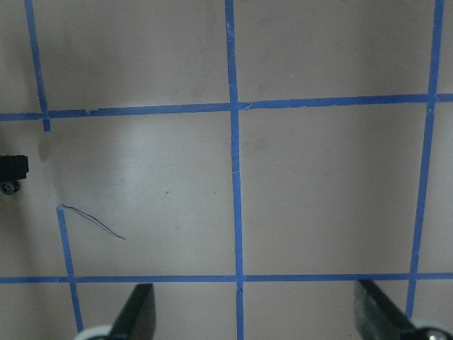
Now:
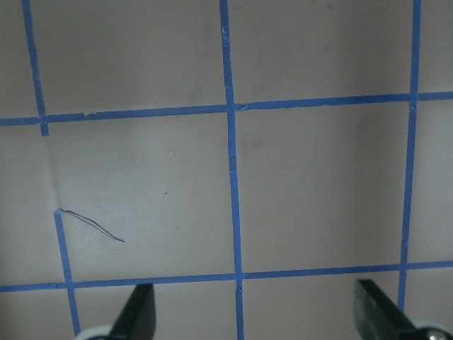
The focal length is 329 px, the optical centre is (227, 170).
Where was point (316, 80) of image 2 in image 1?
[326, 78]
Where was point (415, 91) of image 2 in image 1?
[433, 91]
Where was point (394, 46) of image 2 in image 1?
[412, 42]
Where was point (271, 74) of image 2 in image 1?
[277, 72]
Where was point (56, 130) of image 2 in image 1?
[58, 126]
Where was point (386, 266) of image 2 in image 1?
[395, 275]
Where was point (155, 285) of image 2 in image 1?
[155, 283]
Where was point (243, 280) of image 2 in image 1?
[244, 283]
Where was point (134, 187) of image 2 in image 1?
[135, 185]
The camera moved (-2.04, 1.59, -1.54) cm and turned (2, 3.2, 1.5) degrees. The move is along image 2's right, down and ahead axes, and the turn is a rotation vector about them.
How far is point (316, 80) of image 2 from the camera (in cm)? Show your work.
Same point in image 1: (326, 78)
Lens distortion: small
Corrected for the turn = (326, 78) rotated by (-2, -3.2, -1.5) degrees = (303, 89)
Shift in x = 303 - 316 = -13 px
Pixels from centre = 303 - 227 = 76 px
Depth = (focal length × move right - pixels from centre × move ahead) / shift = (329 × (-2.04) - 76 × (-1.54)) / (-13) = (-671.16 - (-117.04)) / (-13) = -554.12 / (-13) = 42.6 cm
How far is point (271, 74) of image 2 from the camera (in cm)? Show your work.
Same point in image 1: (277, 72)
Lens distortion: small
Corrected for the turn = (277, 72) rotated by (-2, -3.2, -1.5) degrees = (256, 84)
Shift in x = 256 - 271 = -15 px
Pixels from centre = 256 - 227 = 29 px
Depth = (focal length × move right - pixels from centre × move ahead) / shift = (329 × (-2.04) - 29 × (-1.54)) / (-15) = (-671.16 - (-44.66)) / (-15) = -626.5 / (-15) = 41.8 cm
